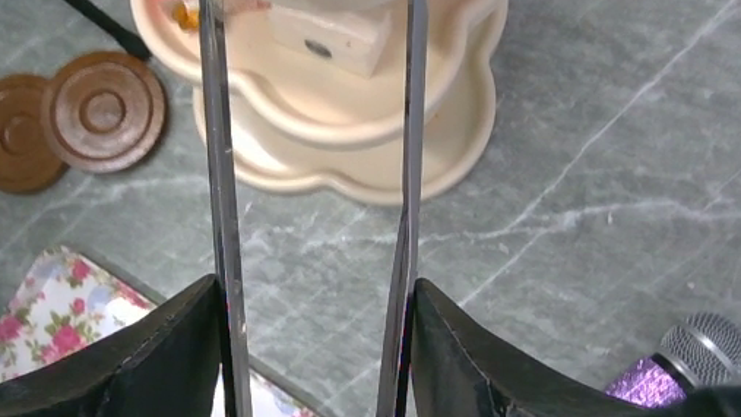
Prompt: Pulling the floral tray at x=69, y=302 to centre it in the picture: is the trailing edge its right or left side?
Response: left

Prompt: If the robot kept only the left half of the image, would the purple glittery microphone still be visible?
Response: no

